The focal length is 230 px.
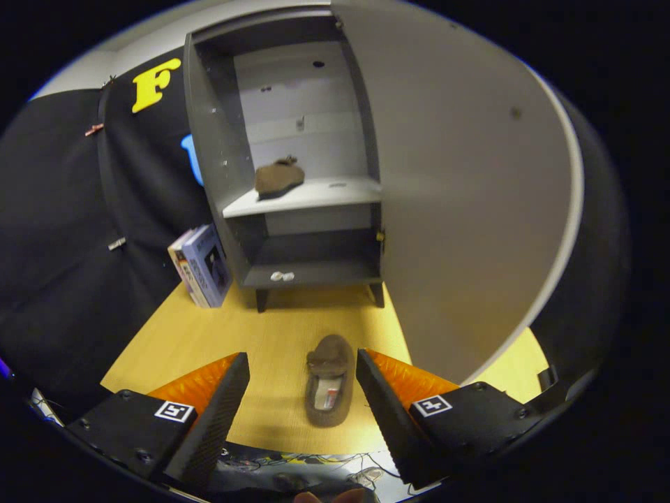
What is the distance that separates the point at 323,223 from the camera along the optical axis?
0.760 m

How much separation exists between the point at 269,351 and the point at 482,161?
1.745 feet

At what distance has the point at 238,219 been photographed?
517mm

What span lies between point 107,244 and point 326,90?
3.321 ft

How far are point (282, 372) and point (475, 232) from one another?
0.444m

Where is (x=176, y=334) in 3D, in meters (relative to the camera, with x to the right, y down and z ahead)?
(-0.435, 0.268, 0.486)

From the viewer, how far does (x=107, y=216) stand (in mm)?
564

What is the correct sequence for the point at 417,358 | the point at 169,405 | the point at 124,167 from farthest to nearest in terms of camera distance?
the point at 124,167 > the point at 417,358 > the point at 169,405

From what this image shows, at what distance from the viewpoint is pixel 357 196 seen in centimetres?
42.9

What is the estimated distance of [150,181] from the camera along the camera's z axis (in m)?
0.624

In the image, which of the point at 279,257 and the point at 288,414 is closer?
the point at 288,414

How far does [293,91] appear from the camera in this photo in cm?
50.4

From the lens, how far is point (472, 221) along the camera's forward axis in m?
0.165

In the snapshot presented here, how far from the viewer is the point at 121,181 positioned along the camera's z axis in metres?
0.593

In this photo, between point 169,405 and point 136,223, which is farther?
point 136,223

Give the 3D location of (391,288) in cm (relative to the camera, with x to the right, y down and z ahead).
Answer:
(11.1, 8.2, 43.4)

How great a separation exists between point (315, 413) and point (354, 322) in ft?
0.885
